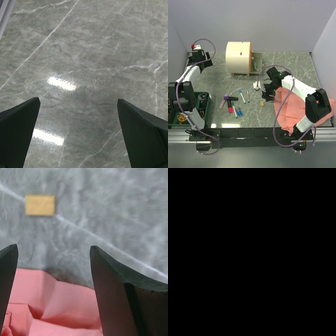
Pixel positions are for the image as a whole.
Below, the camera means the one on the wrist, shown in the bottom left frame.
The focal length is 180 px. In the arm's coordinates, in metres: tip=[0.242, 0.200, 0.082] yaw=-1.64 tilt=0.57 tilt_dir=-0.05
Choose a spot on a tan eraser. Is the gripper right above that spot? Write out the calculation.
Tan eraser: at (39, 205)
Where the gripper would land: (56, 223)
Gap right in the image ≈ -0.018 m
Gap up in the image ≈ 0.024 m
Image right, in the arm's axes = (cos(yaw), sin(yaw)) = (cos(-1.64), sin(-1.64)) = (-0.069, -0.998)
Image up, in the arm's axes = (-sin(yaw), cos(yaw)) = (0.998, -0.069)
Move = gap right × image right + gap up × image up = -0.018 × (-0.069, -0.998) + 0.024 × (0.998, -0.069) = (0.025, 0.016) m
Goal = tip + move = (0.242, 0.200) + (0.025, 0.016) = (0.267, 0.216) m
Length of the move = √(0.025² + 0.016²) = 0.030 m
Lined up (within 0.02 m)? 0.030 ≥ 0.02, so no
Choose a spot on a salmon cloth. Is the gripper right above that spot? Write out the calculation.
Salmon cloth: at (46, 302)
Where the gripper would land: (56, 223)
Gap right in the image ≈ -0.013 m
Gap up in the image ≈ -0.102 m
Image right, in the arm's axes = (cos(yaw), sin(yaw)) = (cos(-1.64), sin(-1.64)) = (-0.069, -0.998)
Image up, in the arm's axes = (-sin(yaw), cos(yaw)) = (0.998, -0.069)
Move = gap right × image right + gap up × image up = -0.013 × (-0.069, -0.998) + (-0.102) × (0.998, -0.069) = (-0.101, 0.020) m
Goal = tip + move = (0.242, 0.200) + (-0.101, 0.020) = (0.141, 0.220) m
Length of the move = √((-0.101)² + 0.020²) = 0.103 m
Lined up (within 0.02 m)? 0.103 ≥ 0.02, so no
